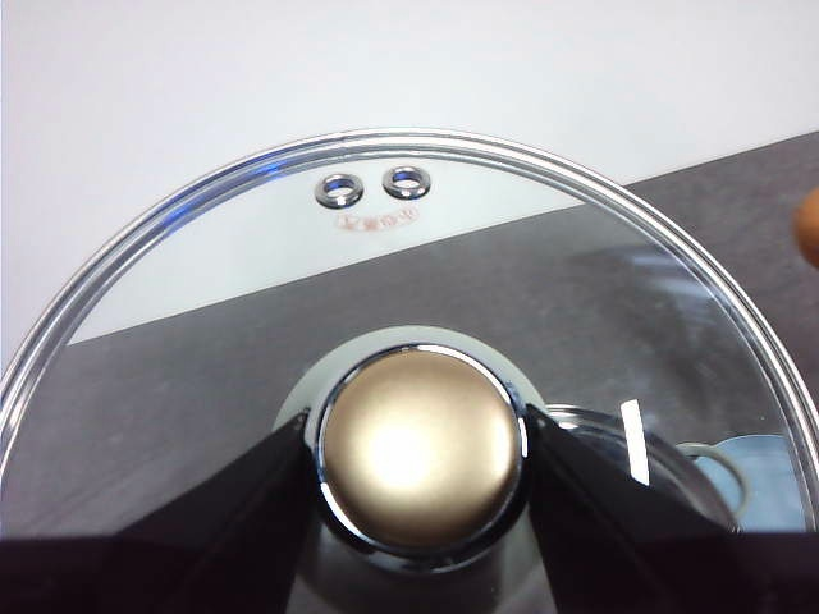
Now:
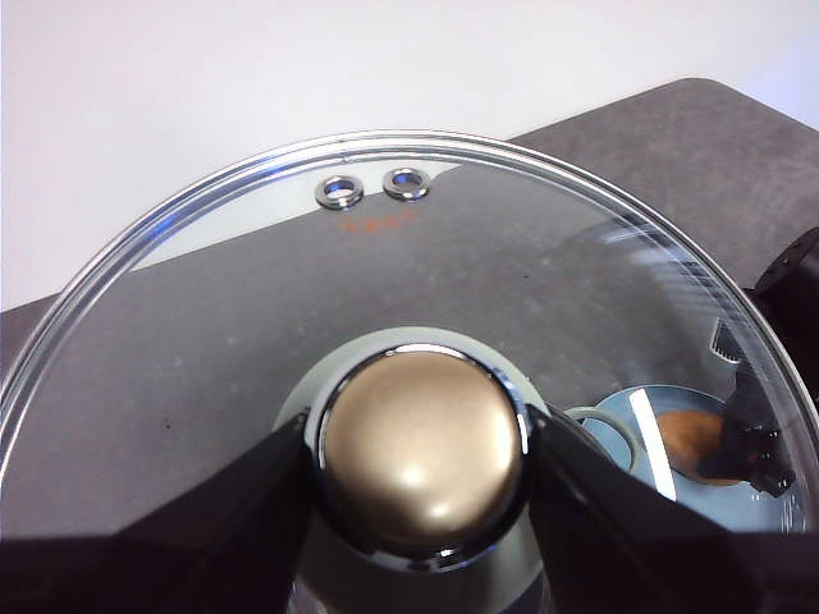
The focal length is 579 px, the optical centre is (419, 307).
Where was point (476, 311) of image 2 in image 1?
[586, 343]
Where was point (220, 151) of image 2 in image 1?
hidden
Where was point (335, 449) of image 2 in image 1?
moved
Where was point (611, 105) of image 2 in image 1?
[740, 154]
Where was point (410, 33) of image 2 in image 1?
[539, 83]
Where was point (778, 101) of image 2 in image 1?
out of view
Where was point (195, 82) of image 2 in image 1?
[345, 123]
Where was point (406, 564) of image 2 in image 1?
moved
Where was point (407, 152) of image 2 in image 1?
moved
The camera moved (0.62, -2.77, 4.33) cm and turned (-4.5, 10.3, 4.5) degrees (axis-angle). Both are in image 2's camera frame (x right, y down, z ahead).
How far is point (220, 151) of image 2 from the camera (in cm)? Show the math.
Same point in image 1: hidden, so can't triangulate
Depth by eye ≈ 74.6 cm
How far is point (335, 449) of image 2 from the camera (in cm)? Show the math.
Same point in image 1: it moved, so can't triangulate
Depth by eye ≈ 10.8 cm
